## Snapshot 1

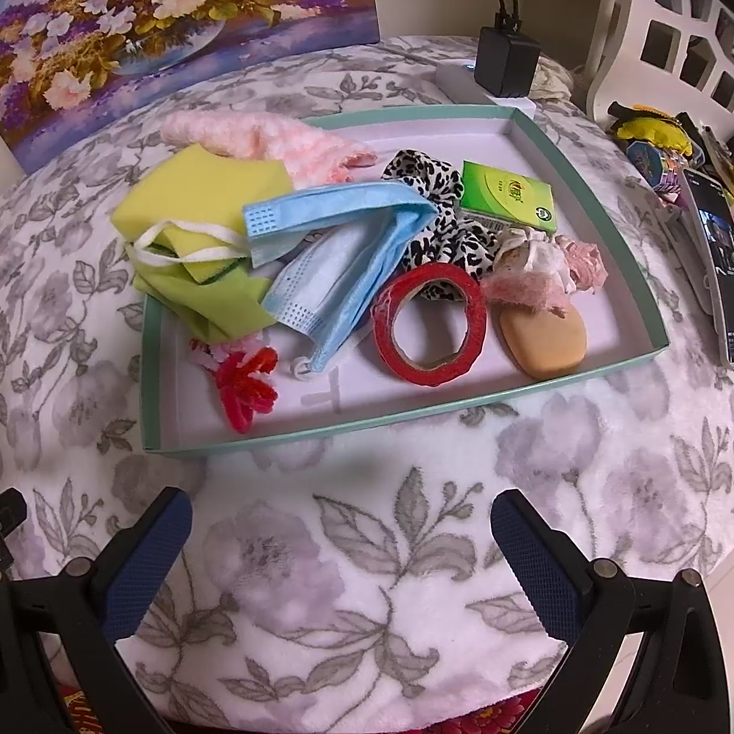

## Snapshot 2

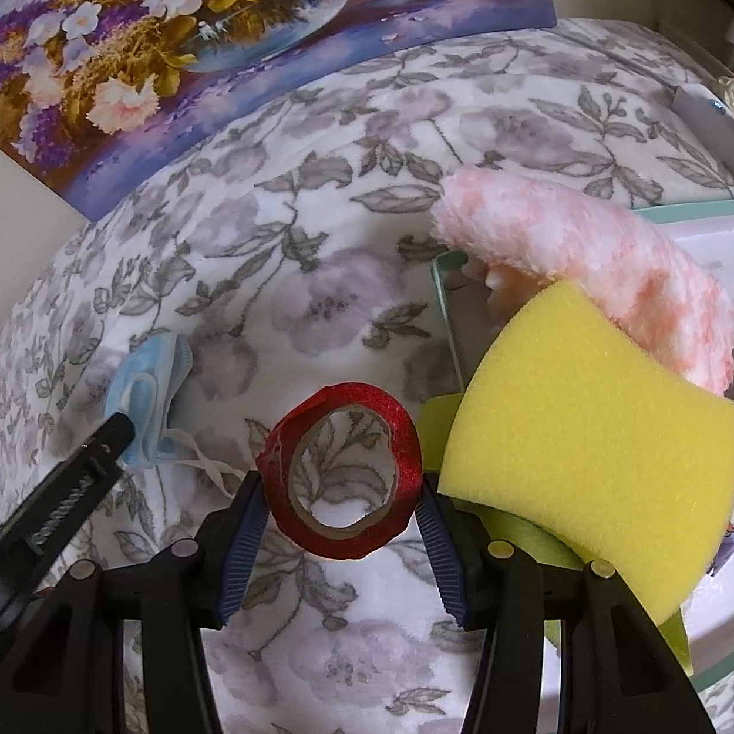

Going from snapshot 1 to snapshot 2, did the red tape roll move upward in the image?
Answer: no
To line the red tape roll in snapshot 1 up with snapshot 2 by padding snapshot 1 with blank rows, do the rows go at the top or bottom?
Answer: top
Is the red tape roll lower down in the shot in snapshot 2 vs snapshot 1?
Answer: yes
